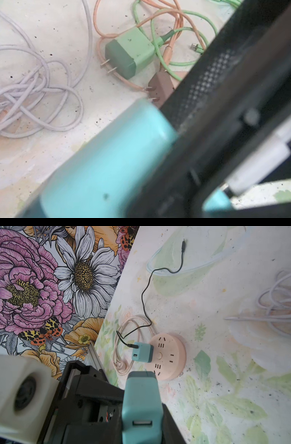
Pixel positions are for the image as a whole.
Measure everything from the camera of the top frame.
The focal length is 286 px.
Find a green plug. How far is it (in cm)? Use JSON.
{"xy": [130, 53], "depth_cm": 31.5}
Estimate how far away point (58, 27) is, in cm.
34.7
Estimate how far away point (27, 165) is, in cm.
25.7
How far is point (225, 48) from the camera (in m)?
0.084
